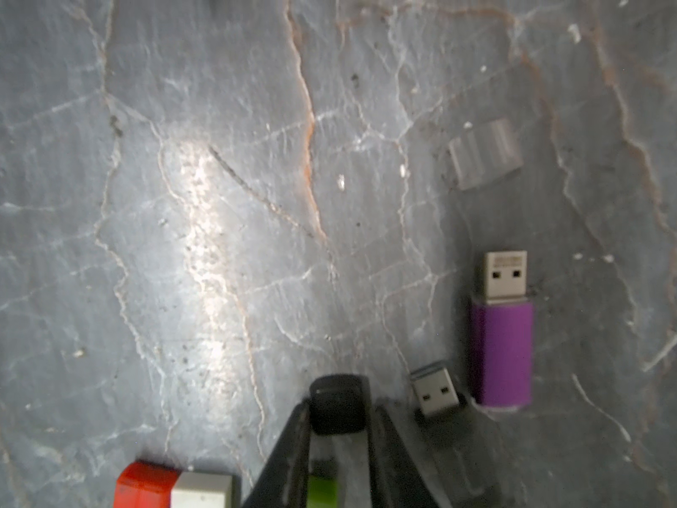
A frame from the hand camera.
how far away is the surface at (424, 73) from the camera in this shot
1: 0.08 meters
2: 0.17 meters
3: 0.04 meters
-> 1
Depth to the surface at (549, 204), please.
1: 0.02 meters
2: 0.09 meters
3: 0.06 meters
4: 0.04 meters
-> 2
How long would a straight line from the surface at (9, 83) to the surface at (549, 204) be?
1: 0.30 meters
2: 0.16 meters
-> 2
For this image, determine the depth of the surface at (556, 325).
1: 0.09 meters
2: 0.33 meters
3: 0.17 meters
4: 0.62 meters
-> 1
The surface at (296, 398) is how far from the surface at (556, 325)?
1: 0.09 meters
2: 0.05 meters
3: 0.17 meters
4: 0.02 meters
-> 1
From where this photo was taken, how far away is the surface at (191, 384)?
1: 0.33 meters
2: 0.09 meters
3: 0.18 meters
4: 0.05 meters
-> 2
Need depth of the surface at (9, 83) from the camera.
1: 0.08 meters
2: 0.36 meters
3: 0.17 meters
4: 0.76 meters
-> 1
